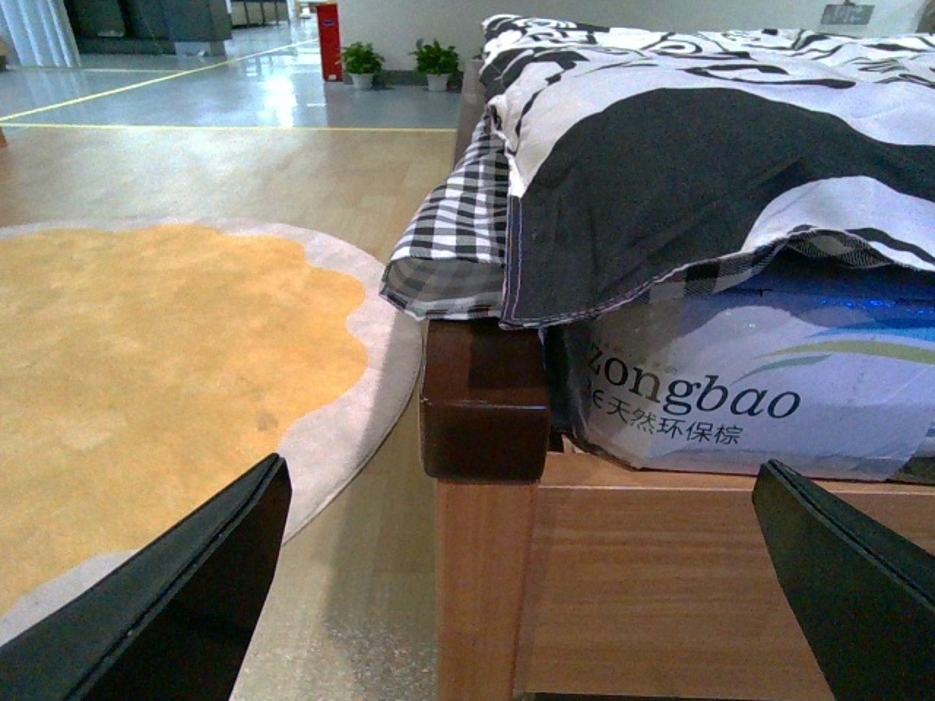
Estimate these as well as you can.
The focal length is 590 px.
How far is the checked sheet @ [452, 249] beyond where the jaws currently end, along the gripper axis?
A) 187 mm
B) 94 mm
C) 48 mm
A) 187 mm
Say whether the plastic-wrapped mattress @ [731, 395] is left of the gripper.
A) Yes
B) No
B) No
Measure the sideways offset of the dark corner post @ [482, 400] from the jaws. Measure in mm.
Left 3 mm.
Determine if the end effector, advanced 50 mm along its pointing direction, would still be short of the plastic-wrapped mattress @ [731, 395].
A) Yes
B) No
A) Yes
